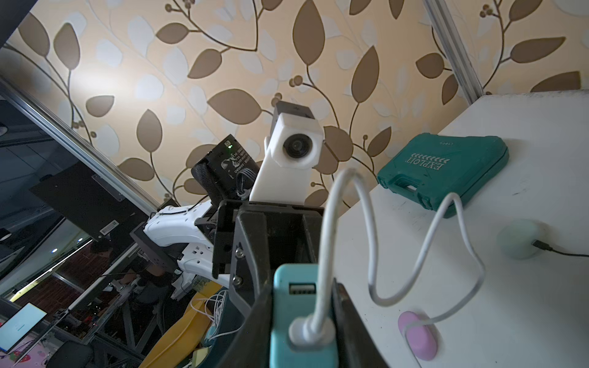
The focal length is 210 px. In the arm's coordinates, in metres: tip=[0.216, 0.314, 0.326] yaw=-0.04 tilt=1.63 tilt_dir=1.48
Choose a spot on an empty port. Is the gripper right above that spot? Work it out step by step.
Empty port: pixel (301, 288)
Going straight down, the gripper lands at: (300, 297)
Error right in the picture ≈ 0.007 m
Error up in the picture ≈ -0.003 m
Picture right, in the arm's axes = (cos(yaw), sin(yaw)) = (cos(-0.04), sin(-0.04)) = (0.999, -0.040)
Picture up, in the arm's axes = (-sin(yaw), cos(yaw)) = (0.040, 0.999)
Move = error right × picture right + error up × picture up = 0.007 × (0.999, -0.040) + (-0.003) × (0.040, 0.999) = (0.007, -0.003) m
Goal = tip + move = (0.216, 0.314) + (0.007, -0.003) = (0.223, 0.311) m
Distance to move = √(0.007² + (-0.003)²) = 0.008 m
Lined up (within 0.02 m)? 0.008 < 0.02, so yes
